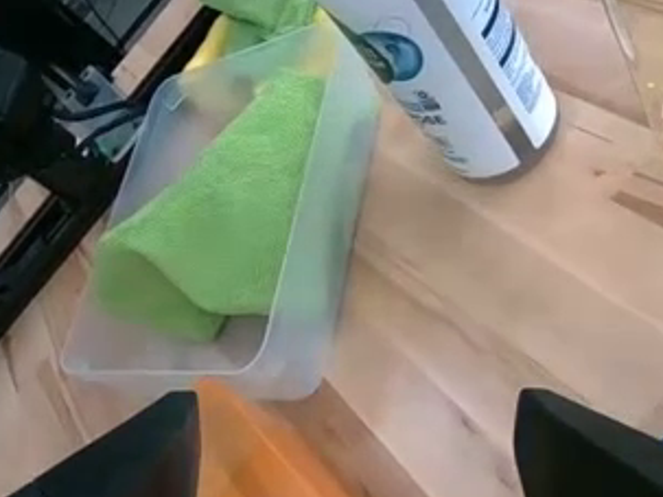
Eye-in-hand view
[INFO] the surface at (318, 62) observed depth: 0.53 meters
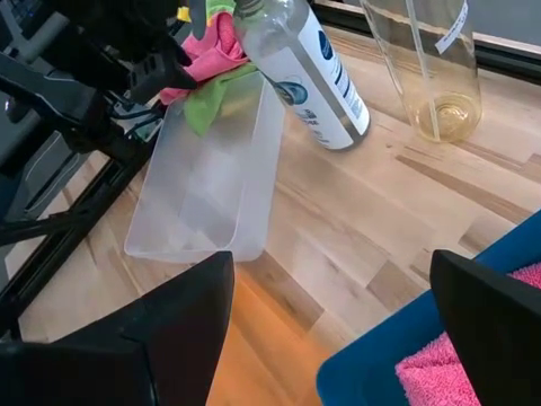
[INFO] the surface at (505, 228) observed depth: 0.32 meters
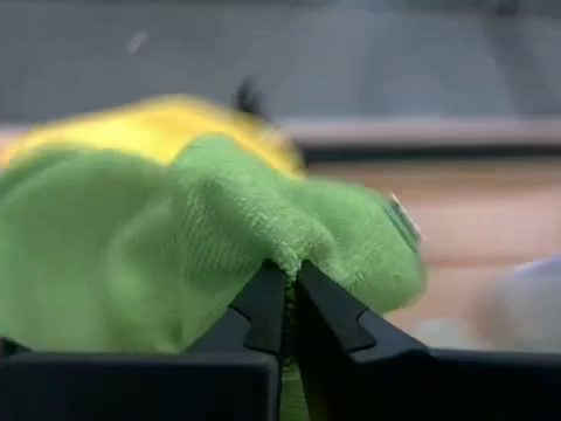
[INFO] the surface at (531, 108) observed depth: 1.51 meters
